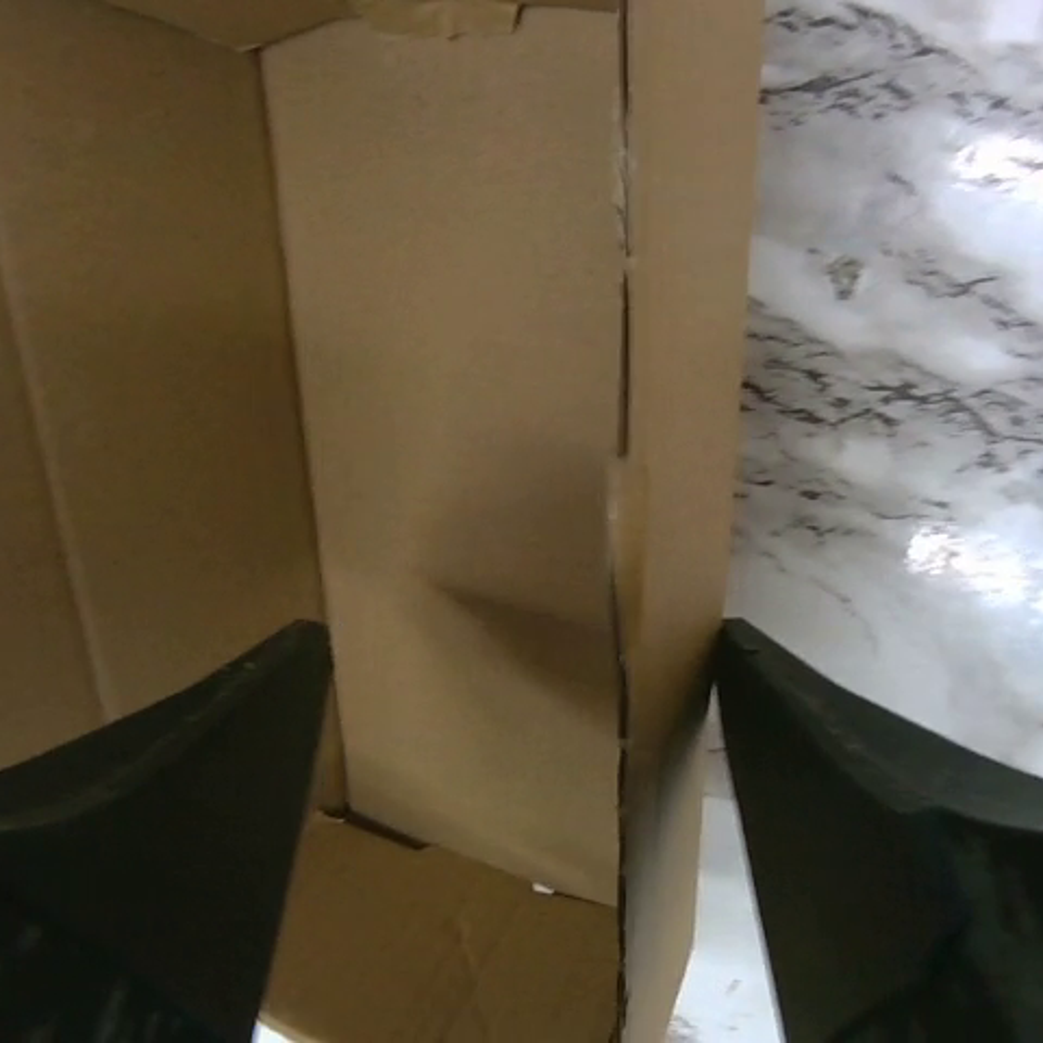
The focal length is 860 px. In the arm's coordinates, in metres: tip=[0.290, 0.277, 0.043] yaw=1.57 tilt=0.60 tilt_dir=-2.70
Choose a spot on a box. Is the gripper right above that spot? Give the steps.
Box: pixel (274, 313)
Going straight down, the gripper lands at: (548, 596)
Gap right in the picture ≈ -0.053 m
Gap up in the picture ≈ 0.053 m
Picture right, in the arm's axes = (cos(yaw), sin(yaw)) = (cos(1.57), sin(1.57)) = (0.001, 1.000)
Picture up, in the arm's axes = (-sin(yaw), cos(yaw)) = (-1.000, 0.001)
Move = gap right × picture right + gap up × picture up = -0.053 × (0.001, 1.000) + 0.053 × (-1.000, 0.001) = (-0.053, -0.053) m
New position = tip + move = (0.290, 0.277) + (-0.053, -0.053) = (0.237, 0.224) m
Length of the move = √((-0.053)² + (-0.053)²) = 0.075 m
Lined up (within 0.02 m)? 0.075 ≥ 0.02, so no
